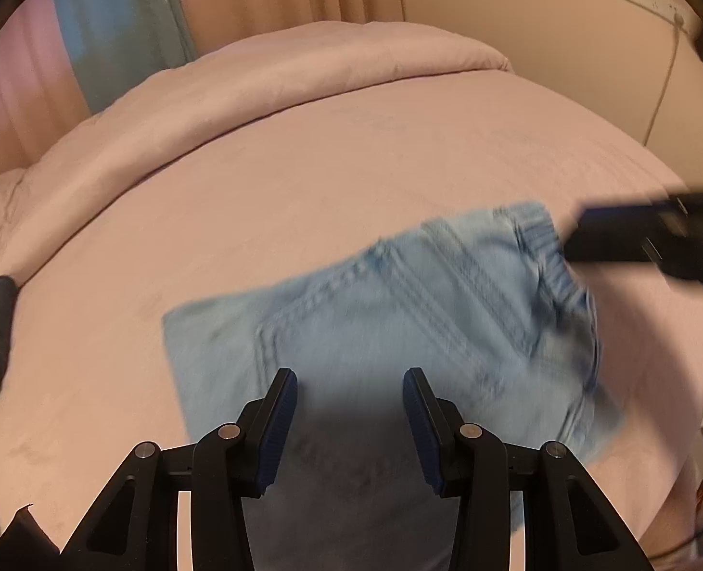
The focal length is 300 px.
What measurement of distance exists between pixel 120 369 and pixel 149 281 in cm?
8.9

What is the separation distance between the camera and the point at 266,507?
0.372 ft

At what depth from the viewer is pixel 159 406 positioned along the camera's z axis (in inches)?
6.47

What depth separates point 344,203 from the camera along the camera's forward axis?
0.820 ft

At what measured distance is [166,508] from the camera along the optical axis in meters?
0.048

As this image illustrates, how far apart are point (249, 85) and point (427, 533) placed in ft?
1.775

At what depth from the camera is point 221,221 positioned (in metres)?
0.263

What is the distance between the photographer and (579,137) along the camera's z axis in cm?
30.1

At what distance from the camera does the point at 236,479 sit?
5.9 cm

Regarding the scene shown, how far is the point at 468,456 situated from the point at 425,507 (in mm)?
73

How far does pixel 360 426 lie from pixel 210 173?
1.106 feet

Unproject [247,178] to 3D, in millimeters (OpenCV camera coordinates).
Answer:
(-116, -120, 300)

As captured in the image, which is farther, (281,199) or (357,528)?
(281,199)

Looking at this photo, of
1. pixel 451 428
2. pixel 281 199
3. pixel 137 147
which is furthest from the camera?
pixel 137 147

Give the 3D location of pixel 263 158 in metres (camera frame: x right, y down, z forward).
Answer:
(-0.105, -0.152, 0.320)

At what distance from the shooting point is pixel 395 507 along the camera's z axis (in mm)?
110

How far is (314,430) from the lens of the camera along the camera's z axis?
133 millimetres

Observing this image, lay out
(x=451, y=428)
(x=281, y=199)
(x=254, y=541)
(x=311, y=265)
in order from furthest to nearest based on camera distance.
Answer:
(x=281, y=199) → (x=311, y=265) → (x=254, y=541) → (x=451, y=428)

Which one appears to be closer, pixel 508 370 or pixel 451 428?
pixel 451 428

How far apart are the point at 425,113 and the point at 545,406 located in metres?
0.372

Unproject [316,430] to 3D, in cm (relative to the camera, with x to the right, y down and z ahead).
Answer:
(-1.7, 7.1, 13.3)

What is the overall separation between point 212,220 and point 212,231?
1.7 centimetres
